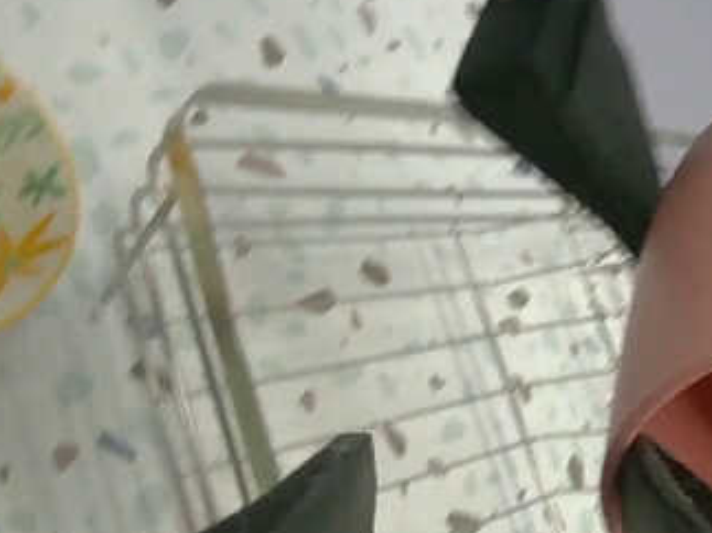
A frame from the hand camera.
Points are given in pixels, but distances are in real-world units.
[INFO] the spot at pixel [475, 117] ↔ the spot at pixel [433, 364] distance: 11 inches.
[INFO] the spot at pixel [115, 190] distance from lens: 16 inches.
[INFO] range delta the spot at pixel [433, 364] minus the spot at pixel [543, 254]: -4 inches.
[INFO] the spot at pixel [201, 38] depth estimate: 18 inches.
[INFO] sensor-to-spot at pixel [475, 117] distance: 8 inches.
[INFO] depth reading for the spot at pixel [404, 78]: 22 inches.
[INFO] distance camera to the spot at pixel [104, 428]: 14 inches.
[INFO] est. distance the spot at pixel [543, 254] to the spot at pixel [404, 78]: 6 inches.
